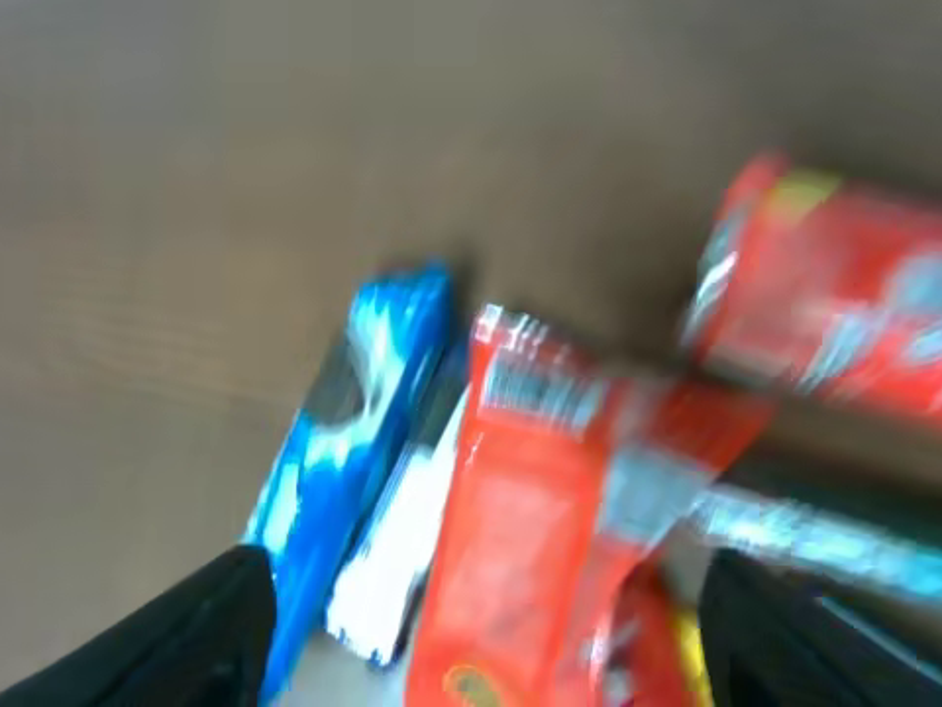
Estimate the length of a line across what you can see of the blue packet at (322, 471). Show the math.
Actual span ≈ 4.2 cm
Endpoints: (281, 452), (377, 496)
Apparent span = √((377 − 281)² + (496 − 452)²) = 106 px
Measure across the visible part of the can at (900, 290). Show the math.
Actual span ≈ 6.3 cm
Endpoints: (869, 405), (923, 208)
Apparent span = √((923 − 869)² + (405 − 208)²) = 204 px
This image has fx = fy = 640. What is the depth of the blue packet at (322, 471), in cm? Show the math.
Distance = focal length × actual span / apparent span = 640 × 4.2 / 106 = 25.4 cm
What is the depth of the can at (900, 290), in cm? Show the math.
Distance = focal length × actual span / apparent span = 640 × 6.3 / 204 = 19.8 cm
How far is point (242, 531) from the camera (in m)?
0.283
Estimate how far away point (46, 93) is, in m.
0.362
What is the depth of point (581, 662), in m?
0.213
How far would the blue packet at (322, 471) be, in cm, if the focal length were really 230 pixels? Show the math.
Distance = focal length × actual span / apparent span = 230 × 4.2 / 106 = 9.1 cm
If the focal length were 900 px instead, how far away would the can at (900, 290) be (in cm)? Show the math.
Distance = focal length × actual span / apparent span = 900 × 6.3 / 204 = 27.8 cm
